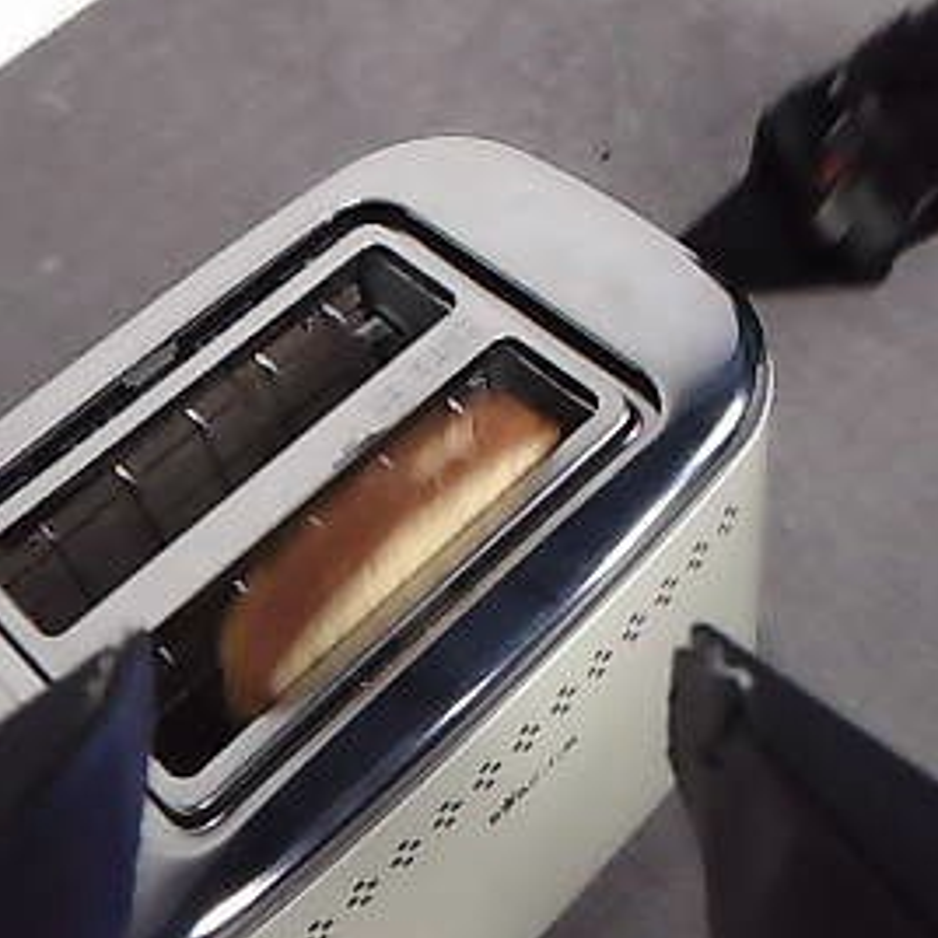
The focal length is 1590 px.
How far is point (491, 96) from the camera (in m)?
0.745
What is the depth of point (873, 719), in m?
0.535
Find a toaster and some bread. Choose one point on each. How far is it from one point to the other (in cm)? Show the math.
Toaster: pixel (369, 841), depth ≈ 35.9 cm
Bread: pixel (446, 467), depth ≈ 40.2 cm
Gap in the image plane ≈ 8.4 cm
Depth gap = 40.2 − 35.9 = 4.3 cm
Total distance = √(gap in the image plane² + depth gap²) = √(8.4² + 4.3²) = 9.4 cm
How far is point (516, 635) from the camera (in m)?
0.373
